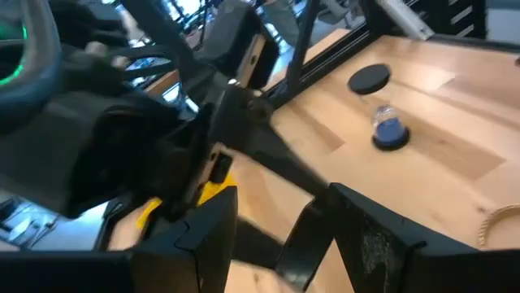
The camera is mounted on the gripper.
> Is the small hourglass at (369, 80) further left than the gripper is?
No.
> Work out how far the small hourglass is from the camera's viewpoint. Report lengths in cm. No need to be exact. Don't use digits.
Twenty-nine centimetres.
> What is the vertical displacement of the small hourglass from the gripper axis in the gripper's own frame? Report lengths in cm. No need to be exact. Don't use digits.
Three centimetres up.
